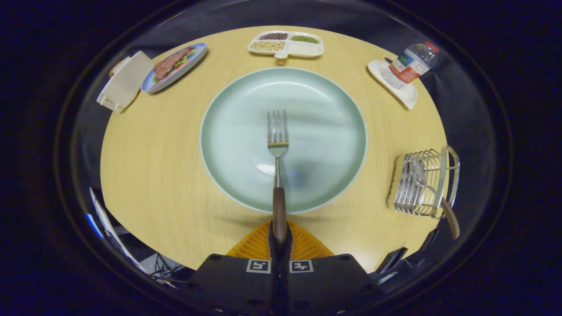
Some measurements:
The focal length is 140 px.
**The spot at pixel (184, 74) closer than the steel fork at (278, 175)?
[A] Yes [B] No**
[B]

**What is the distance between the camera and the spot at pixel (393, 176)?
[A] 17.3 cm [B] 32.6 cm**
[A]

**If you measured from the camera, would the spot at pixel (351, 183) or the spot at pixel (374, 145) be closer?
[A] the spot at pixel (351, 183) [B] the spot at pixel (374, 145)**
[A]

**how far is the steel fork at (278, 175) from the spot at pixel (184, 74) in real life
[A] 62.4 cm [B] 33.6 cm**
[B]

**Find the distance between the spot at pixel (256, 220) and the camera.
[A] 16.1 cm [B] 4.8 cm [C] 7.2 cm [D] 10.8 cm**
[A]

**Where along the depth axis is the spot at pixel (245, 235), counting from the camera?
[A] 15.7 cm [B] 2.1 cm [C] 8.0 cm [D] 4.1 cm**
[A]

